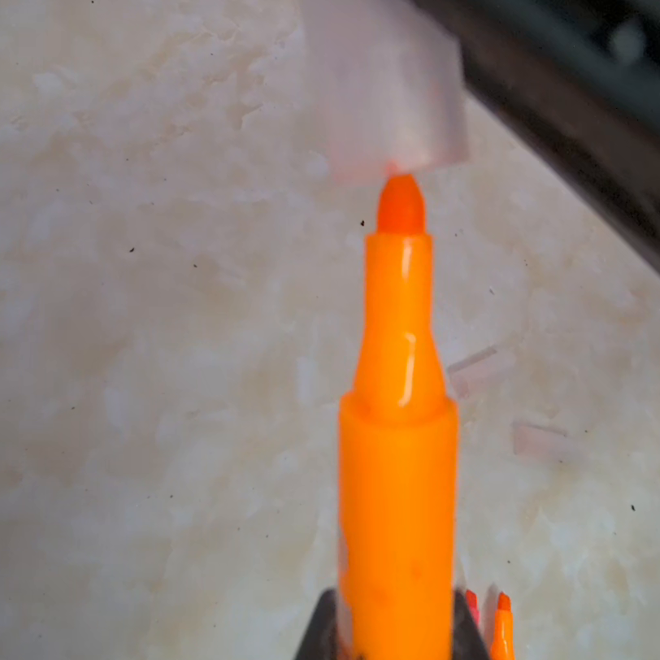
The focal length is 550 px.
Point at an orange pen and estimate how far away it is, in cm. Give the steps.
Location: (379, 606)
Opposite edges: (339, 486), (455, 487)
Span in the image = √((455 − 339)² + (487 − 486)²) = 116 px
Real span ≈ 1.3 cm
Distance from the camera = focal length × real span ÷ span in the image = 550 × 1.3 ÷ 116 = 6.2 cm
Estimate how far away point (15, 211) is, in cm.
25.7
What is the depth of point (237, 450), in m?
0.24
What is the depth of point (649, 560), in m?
0.29
